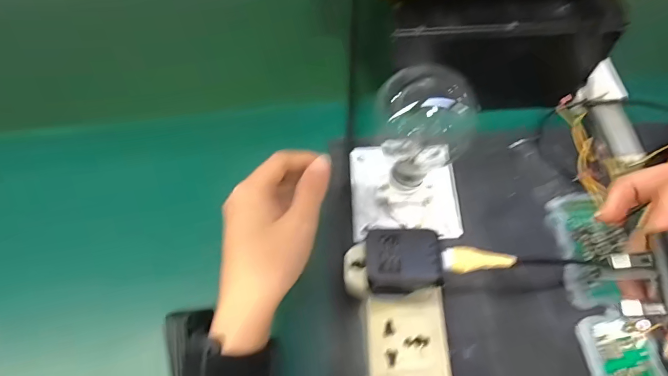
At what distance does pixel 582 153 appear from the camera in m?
0.329

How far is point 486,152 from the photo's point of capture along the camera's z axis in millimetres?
367

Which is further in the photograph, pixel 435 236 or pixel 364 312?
pixel 364 312

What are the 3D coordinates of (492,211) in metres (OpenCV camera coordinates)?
(0.138, 0.021, 0.341)

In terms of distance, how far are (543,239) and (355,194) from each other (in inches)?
6.33

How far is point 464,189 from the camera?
34.6cm

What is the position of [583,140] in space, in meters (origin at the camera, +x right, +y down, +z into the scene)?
(0.216, -0.041, 0.334)

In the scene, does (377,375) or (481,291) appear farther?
(481,291)

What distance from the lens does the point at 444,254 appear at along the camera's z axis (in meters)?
0.251

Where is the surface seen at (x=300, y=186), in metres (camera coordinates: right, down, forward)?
(-0.022, -0.001, 0.269)

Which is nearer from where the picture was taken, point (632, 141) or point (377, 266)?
point (377, 266)

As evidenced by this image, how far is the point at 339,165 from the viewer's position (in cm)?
36.9

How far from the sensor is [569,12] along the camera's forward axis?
29.5 centimetres

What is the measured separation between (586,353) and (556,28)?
9.73 inches

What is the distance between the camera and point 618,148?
1.101 ft

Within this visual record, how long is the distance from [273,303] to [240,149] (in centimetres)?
66.3

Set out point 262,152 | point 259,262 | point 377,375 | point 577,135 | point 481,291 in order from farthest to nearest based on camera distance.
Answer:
point 262,152, point 577,135, point 481,291, point 377,375, point 259,262

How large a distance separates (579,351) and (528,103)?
0.250 m

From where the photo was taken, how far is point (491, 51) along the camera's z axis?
1.380 ft

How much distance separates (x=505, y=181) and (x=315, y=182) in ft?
0.608

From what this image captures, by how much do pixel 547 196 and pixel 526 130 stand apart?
0.068 meters

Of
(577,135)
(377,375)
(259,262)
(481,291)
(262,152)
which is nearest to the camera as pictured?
(259,262)

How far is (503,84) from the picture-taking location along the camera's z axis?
16.73 inches
